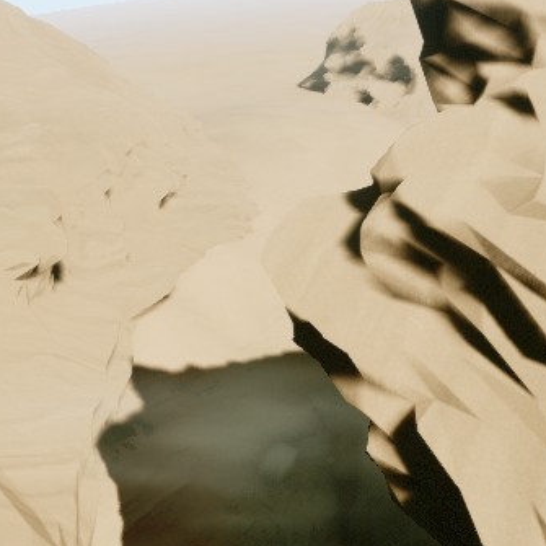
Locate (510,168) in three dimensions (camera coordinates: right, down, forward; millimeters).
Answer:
(2523, -1122, 5403)

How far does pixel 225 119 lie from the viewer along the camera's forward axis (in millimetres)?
70263

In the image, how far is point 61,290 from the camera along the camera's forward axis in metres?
23.6

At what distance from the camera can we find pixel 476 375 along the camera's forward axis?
510 cm

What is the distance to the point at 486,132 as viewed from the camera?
6.01 m

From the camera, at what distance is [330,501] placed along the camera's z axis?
2131 centimetres

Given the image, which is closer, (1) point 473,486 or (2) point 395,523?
(1) point 473,486

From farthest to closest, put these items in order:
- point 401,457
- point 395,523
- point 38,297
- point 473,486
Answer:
point 38,297
point 395,523
point 401,457
point 473,486

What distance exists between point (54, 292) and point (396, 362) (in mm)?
20539

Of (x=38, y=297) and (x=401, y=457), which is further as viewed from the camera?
(x=38, y=297)

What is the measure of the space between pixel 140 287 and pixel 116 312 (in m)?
3.58

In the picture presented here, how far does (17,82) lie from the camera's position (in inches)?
1227

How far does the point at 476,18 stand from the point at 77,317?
2041 cm

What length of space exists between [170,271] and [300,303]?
83.6 ft

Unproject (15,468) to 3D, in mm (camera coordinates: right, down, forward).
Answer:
(-6686, 5002, 14207)

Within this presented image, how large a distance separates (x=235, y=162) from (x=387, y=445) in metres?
49.4

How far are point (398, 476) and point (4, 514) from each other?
31.8ft

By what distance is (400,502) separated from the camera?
17.7 ft

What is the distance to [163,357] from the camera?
94.2ft

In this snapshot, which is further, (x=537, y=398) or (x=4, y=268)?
(x=4, y=268)

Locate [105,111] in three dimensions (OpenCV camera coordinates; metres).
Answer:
(-10.78, -10.47, 32.86)

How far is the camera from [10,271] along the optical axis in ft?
63.6

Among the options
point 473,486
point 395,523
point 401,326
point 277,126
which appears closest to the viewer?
point 473,486
